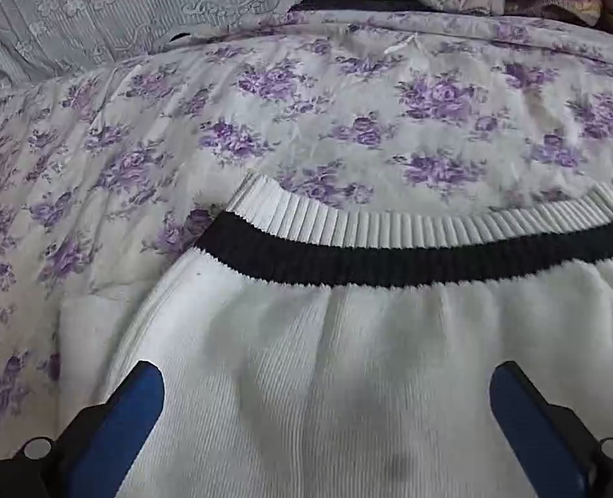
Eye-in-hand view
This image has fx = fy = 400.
The estimated distance from the spot at pixel <31, 413> to the white sweater near <363, 413> is 17.4 cm.
Comparing how far the white sweater near <363, 413> and the spot at pixel <407, 36> are from the camera, the nearer is the white sweater near <363, 413>.
The distance of the spot at pixel <209, 451> from the spot at pixel <407, 36> is about 40.9 cm.
The distance from the camera to the spot at pixel <209, 451> comes out to 14.7 cm.
